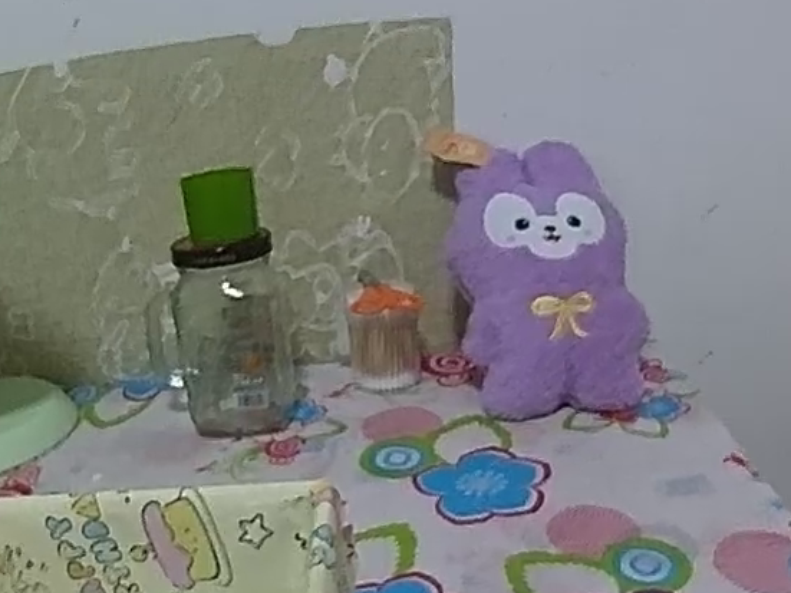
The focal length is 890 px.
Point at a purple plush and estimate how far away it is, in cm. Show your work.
Position in the image: (536, 241)
Edge pixels: (469, 295), (625, 268)
Size in pixels = √((625 − 469)² + (295 − 268)²) = 158 px
True size ≈ 11.7 cm
Distance from the camera = focal length × true size ÷ size in pixels = 890 × 11.7 ÷ 158 = 65.9 cm
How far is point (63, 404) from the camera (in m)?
0.693
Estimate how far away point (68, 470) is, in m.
0.618
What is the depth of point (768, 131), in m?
0.672
